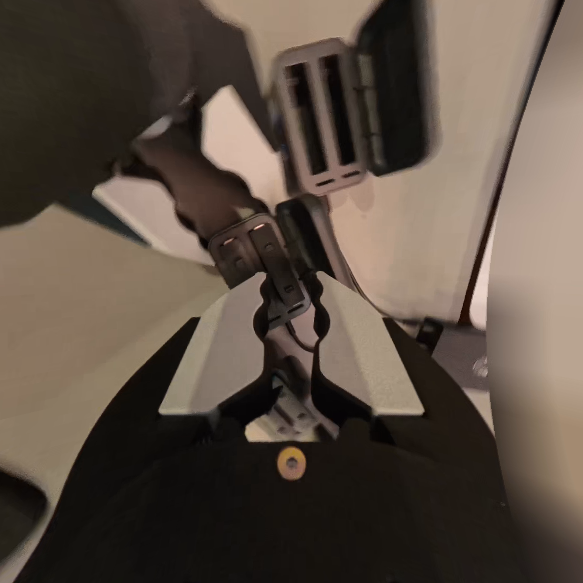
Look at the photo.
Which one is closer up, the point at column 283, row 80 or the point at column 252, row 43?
point at column 283, row 80
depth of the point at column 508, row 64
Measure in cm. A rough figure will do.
20
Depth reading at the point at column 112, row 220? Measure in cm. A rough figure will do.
12
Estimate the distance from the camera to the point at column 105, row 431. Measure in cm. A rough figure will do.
6
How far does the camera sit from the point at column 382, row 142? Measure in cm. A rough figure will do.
15
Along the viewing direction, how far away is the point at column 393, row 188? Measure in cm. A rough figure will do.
21
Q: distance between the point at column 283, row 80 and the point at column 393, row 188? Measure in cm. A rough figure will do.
13
